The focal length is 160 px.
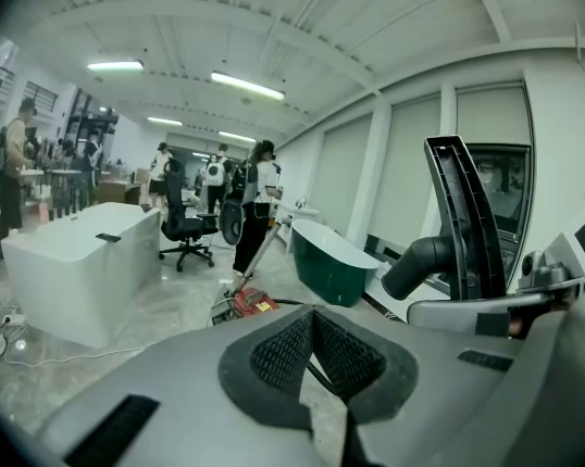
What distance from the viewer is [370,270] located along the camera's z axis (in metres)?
1.438

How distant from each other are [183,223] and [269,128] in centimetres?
437.4

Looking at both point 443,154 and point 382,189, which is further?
point 382,189

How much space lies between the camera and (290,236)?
282.1cm

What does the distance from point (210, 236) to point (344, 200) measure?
2392 millimetres

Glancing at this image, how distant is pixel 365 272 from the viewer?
142.8 cm

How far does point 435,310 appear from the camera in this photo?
85 millimetres

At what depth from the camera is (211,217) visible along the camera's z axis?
1.764 m

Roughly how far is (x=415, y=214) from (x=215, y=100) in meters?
4.590

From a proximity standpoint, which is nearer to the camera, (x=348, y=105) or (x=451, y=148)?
(x=451, y=148)

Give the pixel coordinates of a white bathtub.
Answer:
[63, 275]

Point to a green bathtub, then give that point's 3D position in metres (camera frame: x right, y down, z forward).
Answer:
(335,264), at (0.402, 0.297, 1.503)

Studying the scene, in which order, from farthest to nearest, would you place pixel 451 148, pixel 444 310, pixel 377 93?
pixel 377 93
pixel 451 148
pixel 444 310

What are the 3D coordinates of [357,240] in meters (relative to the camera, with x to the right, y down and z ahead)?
(0.847, 0.099, 2.049)

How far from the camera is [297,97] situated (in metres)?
2.568

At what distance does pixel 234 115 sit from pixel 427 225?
16.735 ft

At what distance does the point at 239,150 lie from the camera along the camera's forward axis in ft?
16.707

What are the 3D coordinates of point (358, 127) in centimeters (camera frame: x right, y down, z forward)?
(107.6, -178.9, 229.9)

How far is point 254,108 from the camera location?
329.5 cm
